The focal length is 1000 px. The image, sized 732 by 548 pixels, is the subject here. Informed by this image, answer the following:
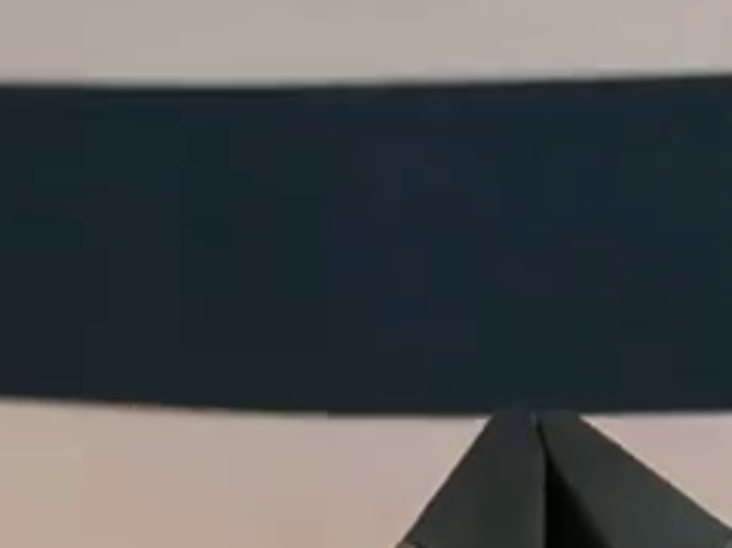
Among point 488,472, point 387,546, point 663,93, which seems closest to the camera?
point 488,472

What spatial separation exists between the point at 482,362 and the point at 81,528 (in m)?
0.095

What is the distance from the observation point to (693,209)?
0.521 feet

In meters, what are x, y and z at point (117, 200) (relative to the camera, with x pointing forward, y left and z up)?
(0.171, 0.042, 0.012)

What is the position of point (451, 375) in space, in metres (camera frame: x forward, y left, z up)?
(0.178, -0.016, -0.018)

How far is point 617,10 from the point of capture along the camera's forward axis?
14.6 centimetres

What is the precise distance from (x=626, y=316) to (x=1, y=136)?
0.109 meters

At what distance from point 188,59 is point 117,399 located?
0.233 feet

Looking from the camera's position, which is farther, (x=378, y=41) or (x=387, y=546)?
(x=387, y=546)

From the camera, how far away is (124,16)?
0.154 metres

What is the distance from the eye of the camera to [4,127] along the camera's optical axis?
16.7 centimetres

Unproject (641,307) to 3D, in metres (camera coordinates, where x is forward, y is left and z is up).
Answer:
(0.168, -0.047, -0.006)

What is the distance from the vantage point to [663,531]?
0.240 feet

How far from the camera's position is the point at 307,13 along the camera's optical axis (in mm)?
150

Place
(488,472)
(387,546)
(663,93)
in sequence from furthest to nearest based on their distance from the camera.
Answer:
(387,546), (663,93), (488,472)

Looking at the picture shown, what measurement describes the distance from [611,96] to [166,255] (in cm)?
8.0

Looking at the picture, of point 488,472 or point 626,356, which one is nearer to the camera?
point 488,472

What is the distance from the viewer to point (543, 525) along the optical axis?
78mm

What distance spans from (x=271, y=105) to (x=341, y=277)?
0.032 m

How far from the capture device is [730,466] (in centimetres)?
18.0

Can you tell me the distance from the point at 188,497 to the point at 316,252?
6.4 cm

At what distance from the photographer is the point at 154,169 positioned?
0.167 m
